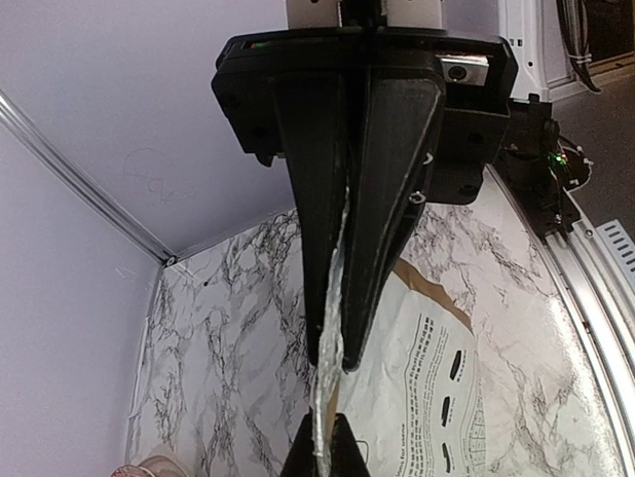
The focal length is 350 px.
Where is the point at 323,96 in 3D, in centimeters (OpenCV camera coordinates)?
(0.1, -3.9, 9.1)

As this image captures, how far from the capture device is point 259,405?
1.418 ft

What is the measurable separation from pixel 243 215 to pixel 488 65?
0.689 metres

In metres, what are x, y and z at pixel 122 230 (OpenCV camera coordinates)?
(-0.453, -0.020, 0.722)

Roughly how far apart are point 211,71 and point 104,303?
0.493 metres

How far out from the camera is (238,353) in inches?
19.91

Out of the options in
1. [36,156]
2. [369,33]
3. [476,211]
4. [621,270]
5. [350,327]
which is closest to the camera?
[350,327]

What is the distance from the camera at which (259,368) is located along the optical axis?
47.1 cm

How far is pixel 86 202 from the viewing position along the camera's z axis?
0.646 m

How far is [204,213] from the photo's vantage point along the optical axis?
0.737m

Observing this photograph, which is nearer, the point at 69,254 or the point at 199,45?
the point at 199,45

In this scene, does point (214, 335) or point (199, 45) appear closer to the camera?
point (199, 45)

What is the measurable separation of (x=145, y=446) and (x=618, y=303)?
2.364 feet

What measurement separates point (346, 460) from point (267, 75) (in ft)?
0.346

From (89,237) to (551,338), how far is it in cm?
81.3

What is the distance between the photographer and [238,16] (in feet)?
1.480

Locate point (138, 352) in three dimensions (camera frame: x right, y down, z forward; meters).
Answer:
(-0.372, 0.232, 0.626)

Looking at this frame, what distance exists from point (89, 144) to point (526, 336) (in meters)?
0.795

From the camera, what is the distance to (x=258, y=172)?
670 mm

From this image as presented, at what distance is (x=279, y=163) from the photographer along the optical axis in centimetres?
65.7

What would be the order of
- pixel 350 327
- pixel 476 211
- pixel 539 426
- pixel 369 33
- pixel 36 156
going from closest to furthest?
pixel 350 327 < pixel 369 33 < pixel 539 426 < pixel 476 211 < pixel 36 156

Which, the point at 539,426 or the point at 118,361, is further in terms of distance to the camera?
the point at 118,361

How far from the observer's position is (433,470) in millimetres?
138
